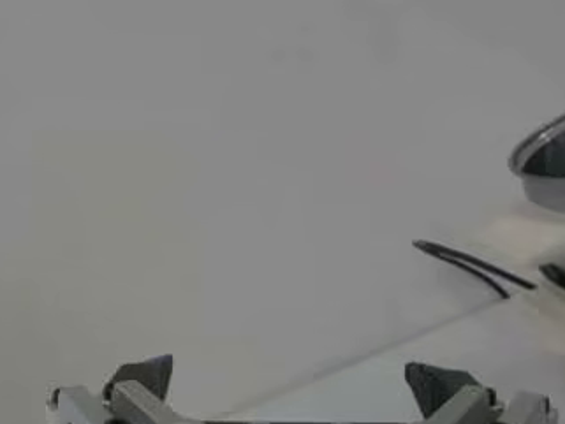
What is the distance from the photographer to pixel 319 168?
0.652 m

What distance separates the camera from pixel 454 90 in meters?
0.656

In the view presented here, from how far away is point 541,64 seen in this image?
2.172 ft

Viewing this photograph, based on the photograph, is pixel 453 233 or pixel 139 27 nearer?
pixel 139 27

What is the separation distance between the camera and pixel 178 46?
0.607 meters

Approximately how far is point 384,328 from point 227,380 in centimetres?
19.9

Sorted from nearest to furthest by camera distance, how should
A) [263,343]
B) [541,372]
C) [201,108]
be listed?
1. [541,372]
2. [201,108]
3. [263,343]

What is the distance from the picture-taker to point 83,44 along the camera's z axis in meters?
0.594

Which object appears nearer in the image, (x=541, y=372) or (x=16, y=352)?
(x=541, y=372)

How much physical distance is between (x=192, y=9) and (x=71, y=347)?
394 mm

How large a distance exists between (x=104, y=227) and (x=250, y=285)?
0.176 m

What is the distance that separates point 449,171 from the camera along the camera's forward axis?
26.53 inches

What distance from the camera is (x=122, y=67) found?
0.602 m

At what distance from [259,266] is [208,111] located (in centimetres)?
18.2

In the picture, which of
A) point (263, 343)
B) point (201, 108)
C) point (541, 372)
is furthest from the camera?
point (263, 343)

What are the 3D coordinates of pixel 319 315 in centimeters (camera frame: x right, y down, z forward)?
(4.3, 12.3, 68.6)

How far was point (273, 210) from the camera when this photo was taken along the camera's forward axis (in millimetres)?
652

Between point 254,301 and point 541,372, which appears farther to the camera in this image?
point 254,301

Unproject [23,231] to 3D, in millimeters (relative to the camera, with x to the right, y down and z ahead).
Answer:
(-280, 21, 615)

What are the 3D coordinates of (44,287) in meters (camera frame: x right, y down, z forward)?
(-0.263, 0.084, 0.628)

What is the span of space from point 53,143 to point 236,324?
28.5cm

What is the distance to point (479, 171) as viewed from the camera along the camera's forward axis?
26.72 inches

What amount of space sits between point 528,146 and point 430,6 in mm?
260
